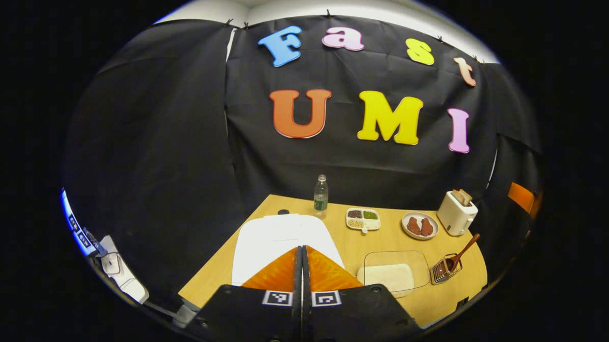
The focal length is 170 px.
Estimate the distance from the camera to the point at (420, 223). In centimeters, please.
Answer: 54.1 centimetres
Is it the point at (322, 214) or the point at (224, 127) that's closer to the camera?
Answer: the point at (322, 214)
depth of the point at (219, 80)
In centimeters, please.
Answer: 65.7 centimetres
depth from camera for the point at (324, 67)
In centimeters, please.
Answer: 64.7 centimetres
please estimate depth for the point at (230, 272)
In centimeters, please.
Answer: 35.6 centimetres
